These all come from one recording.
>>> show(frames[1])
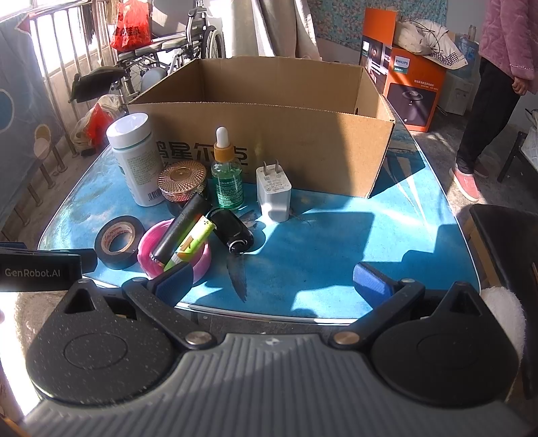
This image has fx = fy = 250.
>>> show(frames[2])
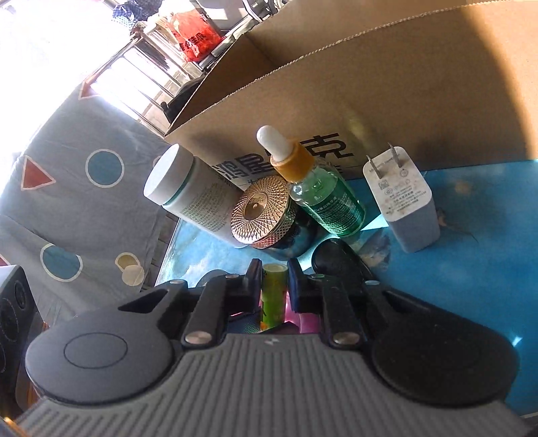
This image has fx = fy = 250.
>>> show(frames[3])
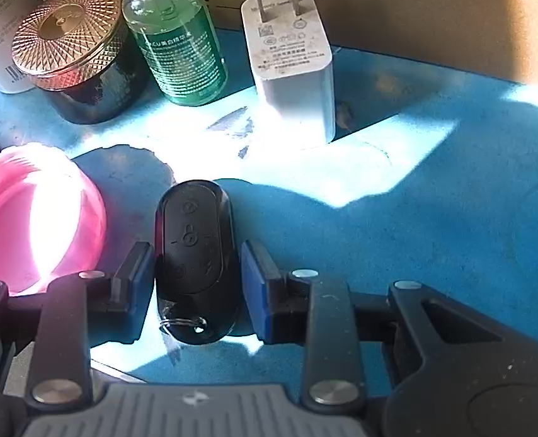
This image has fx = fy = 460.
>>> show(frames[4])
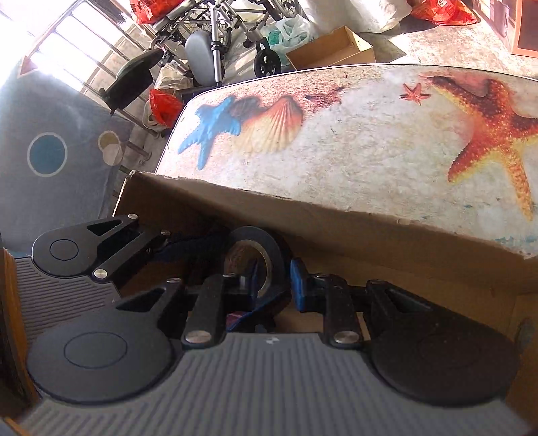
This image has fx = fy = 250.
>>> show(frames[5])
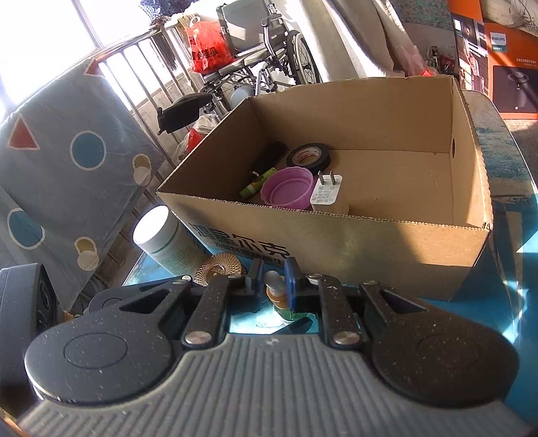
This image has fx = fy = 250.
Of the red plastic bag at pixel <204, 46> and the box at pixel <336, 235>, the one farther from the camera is the red plastic bag.
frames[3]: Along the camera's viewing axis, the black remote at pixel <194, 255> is 15.0 cm out.
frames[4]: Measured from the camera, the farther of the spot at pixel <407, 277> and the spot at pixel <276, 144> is the spot at pixel <276, 144>.
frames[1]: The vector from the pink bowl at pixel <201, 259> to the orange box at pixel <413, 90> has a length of 156.1 cm.
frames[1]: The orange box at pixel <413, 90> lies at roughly 123.9 cm from the camera.
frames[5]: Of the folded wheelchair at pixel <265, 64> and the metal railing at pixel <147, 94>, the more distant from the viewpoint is the metal railing.
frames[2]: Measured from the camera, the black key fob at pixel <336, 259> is 15.7 cm away.
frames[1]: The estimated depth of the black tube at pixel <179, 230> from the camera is 22.7 cm.
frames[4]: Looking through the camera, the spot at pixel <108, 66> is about 110.3 cm away.
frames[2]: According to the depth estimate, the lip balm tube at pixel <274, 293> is 11.5 cm from the camera.
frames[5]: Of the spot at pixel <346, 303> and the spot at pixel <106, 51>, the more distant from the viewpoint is the spot at pixel <106, 51>.
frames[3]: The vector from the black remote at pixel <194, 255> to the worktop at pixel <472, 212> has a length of 10.6 cm.
